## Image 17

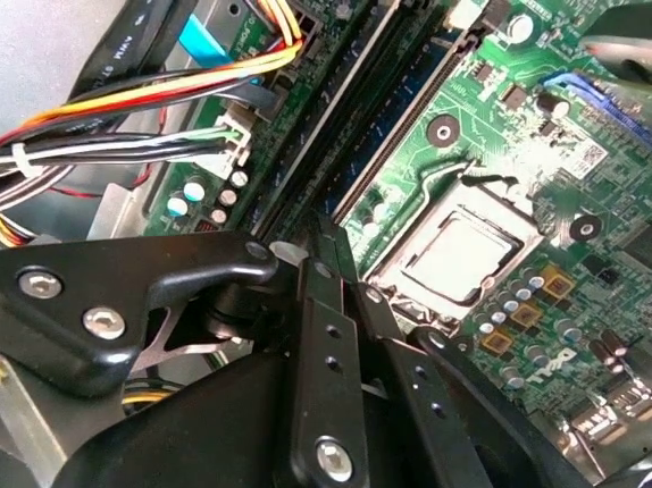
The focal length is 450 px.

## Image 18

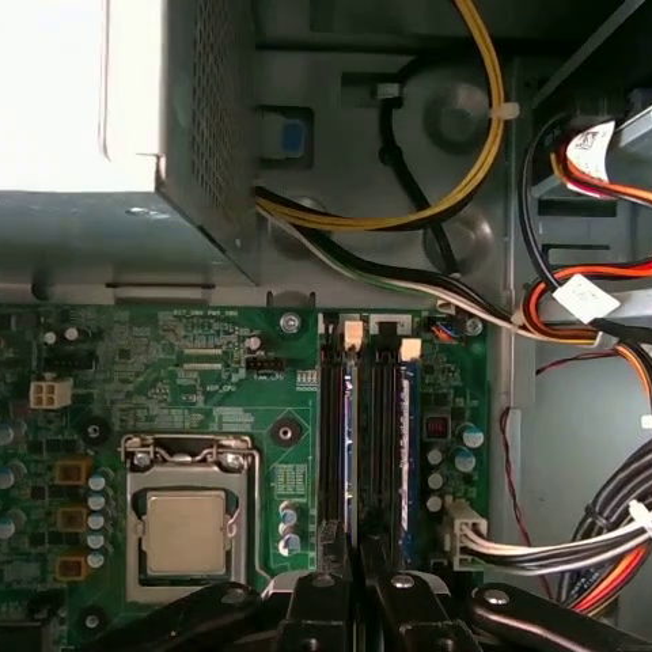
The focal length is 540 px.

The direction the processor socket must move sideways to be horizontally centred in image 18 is right.
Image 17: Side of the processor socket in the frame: right.
